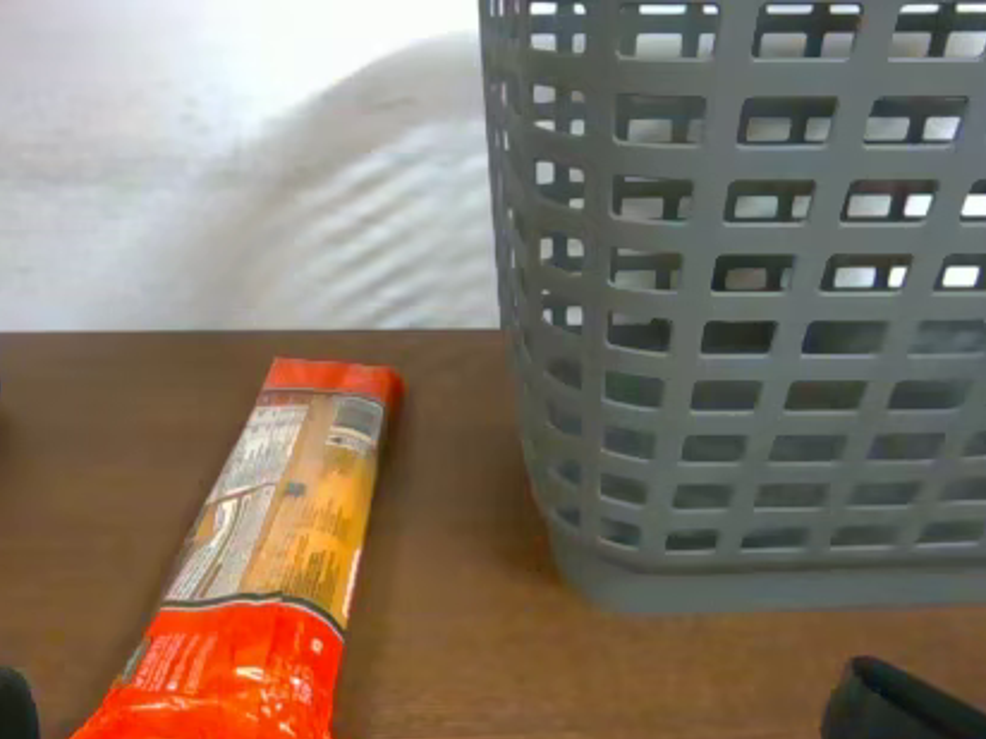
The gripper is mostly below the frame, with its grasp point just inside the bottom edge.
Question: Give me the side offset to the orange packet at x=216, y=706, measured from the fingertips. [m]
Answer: 0.078 m to the left to line up with the orange packet at x=216, y=706.

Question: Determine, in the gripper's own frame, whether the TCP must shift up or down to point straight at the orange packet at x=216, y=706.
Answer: For pointing at the orange packet at x=216, y=706, the required vertical shift in the tool frame is down.

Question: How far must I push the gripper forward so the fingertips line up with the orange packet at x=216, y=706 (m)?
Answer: 0.125 m from the fingertips.

